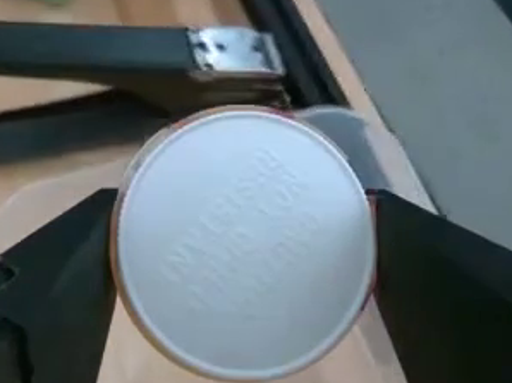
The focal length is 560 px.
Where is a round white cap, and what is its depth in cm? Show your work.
Pixel: (243, 224)
Edges: (243, 110), (243, 380)
Size in pixels = 380 - 110 = 270 px
Real size ≈ 4.6 cm
Distance from the camera = focal length · real size / size in pixels = 560 · 4.6 / 270 = 9.5 cm
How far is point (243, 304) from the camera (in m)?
0.093
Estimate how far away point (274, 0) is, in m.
0.292
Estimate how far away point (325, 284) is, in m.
0.095
